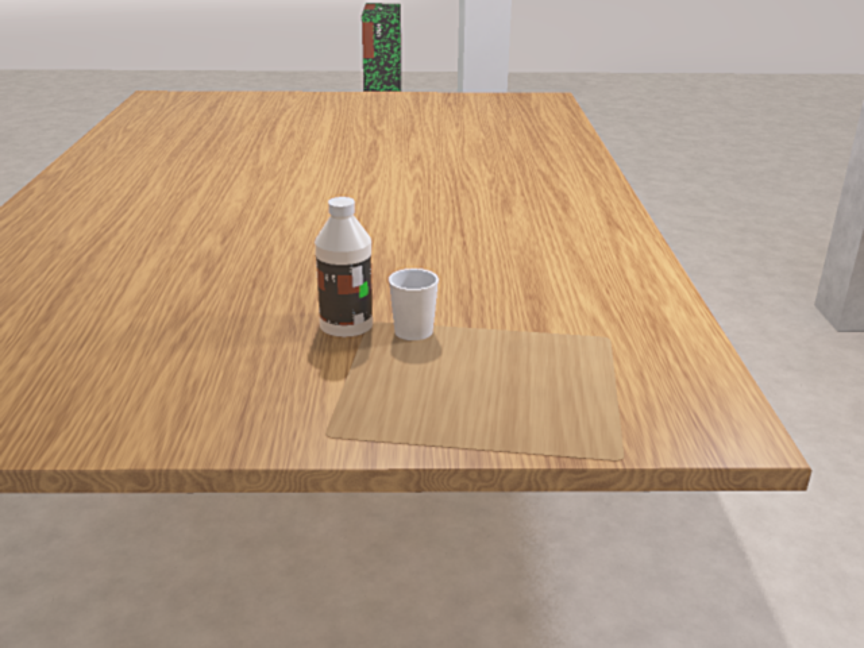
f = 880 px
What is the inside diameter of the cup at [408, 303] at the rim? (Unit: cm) 5.5
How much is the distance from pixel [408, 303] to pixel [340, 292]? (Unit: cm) 8.2
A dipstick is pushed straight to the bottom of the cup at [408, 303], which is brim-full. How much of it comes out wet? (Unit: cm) 6.2
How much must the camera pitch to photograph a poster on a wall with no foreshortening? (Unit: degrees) 28
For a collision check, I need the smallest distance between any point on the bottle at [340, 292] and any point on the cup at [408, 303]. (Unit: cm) 2.4
